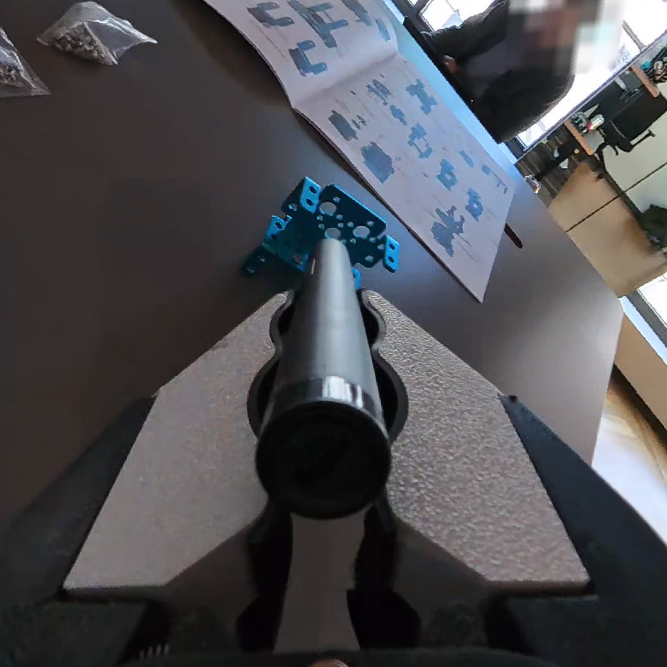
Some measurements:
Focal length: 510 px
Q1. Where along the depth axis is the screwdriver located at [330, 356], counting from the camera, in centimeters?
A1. I'd say 7.8 centimeters.

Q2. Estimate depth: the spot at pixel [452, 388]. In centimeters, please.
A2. It's roughly 9.6 centimeters from the lens.

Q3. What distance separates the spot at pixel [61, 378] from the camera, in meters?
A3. About 0.182 meters from the camera.

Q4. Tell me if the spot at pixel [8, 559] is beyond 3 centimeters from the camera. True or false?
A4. True.

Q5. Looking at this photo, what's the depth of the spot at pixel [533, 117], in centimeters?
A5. It's about 188.3 centimeters away.

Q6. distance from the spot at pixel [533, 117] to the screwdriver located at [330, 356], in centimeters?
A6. Best guess: 211.0 centimeters.

